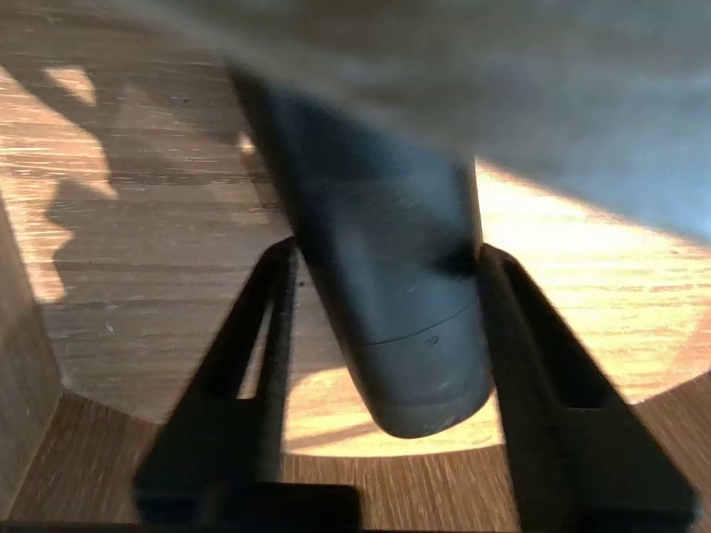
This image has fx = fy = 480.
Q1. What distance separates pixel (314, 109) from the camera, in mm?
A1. 97

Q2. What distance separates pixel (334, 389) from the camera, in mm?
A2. 173

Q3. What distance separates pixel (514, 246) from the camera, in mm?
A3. 147

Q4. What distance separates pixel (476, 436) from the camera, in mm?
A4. 198

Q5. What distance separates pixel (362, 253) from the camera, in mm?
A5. 116

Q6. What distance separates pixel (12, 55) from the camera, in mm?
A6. 100

